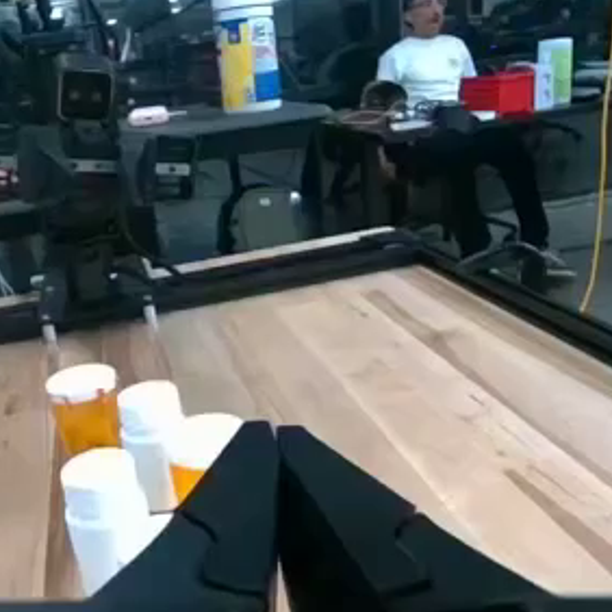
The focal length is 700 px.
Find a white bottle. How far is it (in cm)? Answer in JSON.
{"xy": [105, 500], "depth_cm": 33.2}
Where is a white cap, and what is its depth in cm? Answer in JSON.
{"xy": [81, 383], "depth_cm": 45.7}
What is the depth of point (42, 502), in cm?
45.2
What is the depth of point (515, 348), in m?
0.563
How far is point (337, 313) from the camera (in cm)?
69.9
